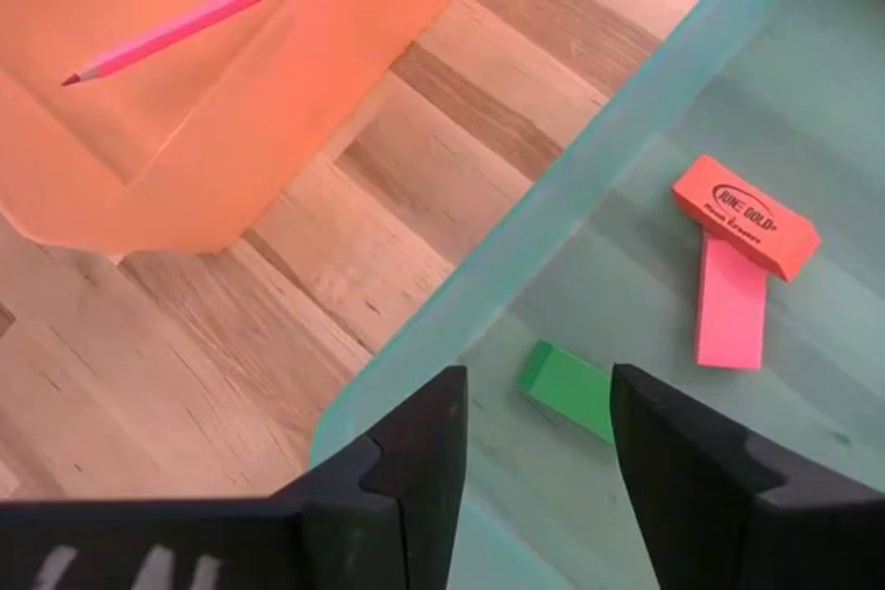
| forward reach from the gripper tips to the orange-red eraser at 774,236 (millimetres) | 79 |
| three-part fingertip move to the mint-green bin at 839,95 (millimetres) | right 116, then up 57, then forward 112 |
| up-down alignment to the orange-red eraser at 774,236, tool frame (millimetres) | up 12 |
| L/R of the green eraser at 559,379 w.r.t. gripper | right |
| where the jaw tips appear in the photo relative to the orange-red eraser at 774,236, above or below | below |
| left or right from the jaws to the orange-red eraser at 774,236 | right |
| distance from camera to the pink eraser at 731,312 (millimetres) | 183 |
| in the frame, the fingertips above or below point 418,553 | above |
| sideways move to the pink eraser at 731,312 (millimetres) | right 71 |
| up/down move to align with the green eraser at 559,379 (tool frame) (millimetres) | down 38 |
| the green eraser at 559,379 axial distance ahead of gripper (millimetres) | 69 |
